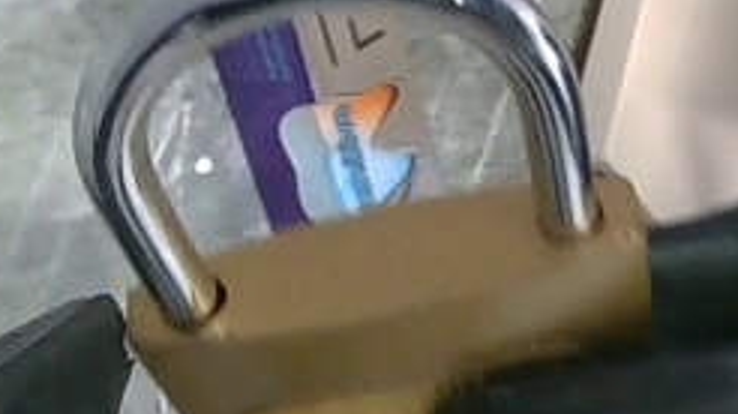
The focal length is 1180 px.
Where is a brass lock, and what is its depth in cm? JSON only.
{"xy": [304, 355], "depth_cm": 14.6}
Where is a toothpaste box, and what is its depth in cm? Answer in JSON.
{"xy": [316, 85], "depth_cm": 35.7}
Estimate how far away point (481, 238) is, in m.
0.150
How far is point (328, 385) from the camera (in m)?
0.151
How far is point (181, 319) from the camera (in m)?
0.141
